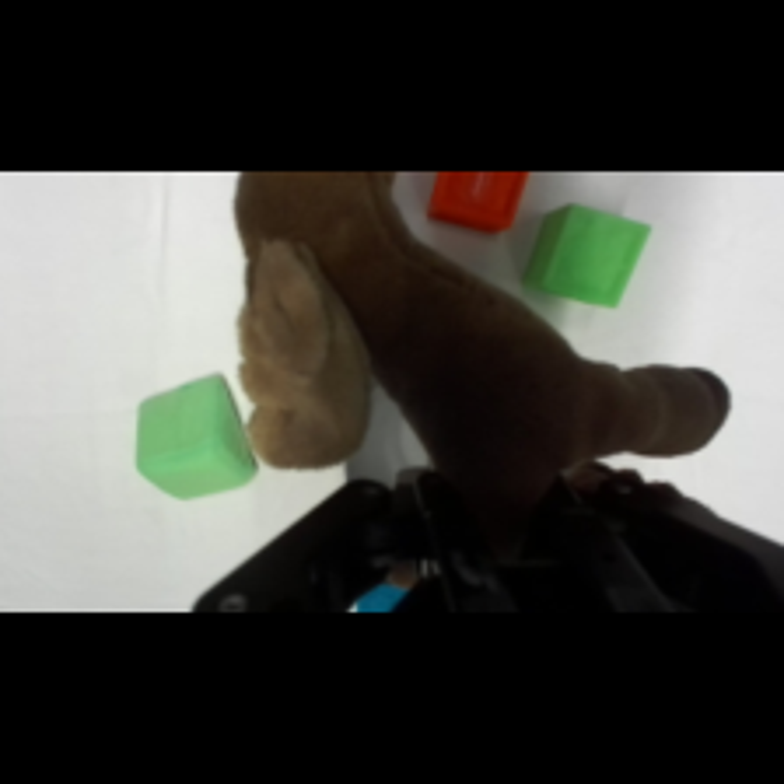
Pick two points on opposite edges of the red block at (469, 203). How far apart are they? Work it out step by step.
Physical span ≈ 5.6 cm
Edge pixels: (428, 203), (516, 203)
Span in pixels = 516 − 428 = 88 px
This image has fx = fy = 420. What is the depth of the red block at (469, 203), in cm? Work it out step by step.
Distance from the camera = focal length × physical span ÷ span in pixels = 420 × 5.6 ÷ 88 = 26.7 cm
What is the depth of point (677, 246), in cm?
32.6
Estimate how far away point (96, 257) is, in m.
0.343
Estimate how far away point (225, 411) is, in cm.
35.3
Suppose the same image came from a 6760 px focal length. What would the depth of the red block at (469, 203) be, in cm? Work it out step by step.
Distance from the camera = focal length × physical span ÷ span in pixels = 6760 × 5.6 ÷ 88 = 430.2 cm
